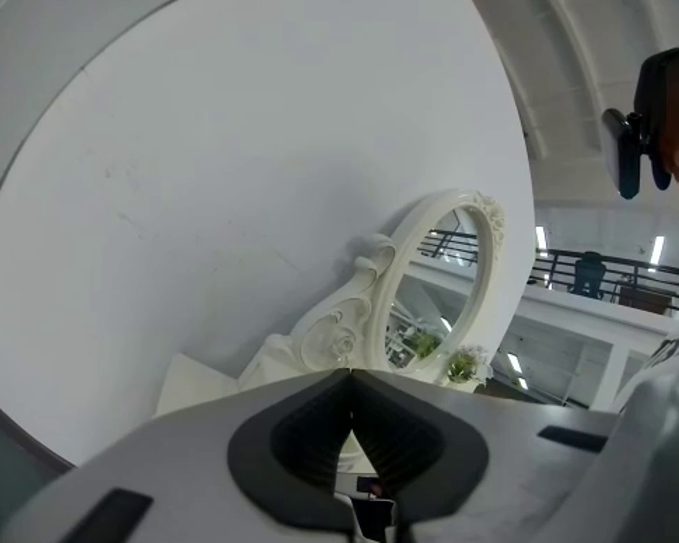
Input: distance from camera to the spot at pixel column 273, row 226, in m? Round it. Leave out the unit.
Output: 0.41
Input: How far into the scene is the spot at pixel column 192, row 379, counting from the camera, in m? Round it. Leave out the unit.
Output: 0.30
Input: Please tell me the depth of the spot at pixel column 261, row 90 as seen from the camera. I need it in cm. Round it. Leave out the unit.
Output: 34
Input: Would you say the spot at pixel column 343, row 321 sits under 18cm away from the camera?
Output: Nope
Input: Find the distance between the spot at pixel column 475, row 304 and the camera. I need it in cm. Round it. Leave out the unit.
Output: 71
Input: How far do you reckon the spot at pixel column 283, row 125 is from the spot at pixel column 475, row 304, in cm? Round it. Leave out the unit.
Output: 84
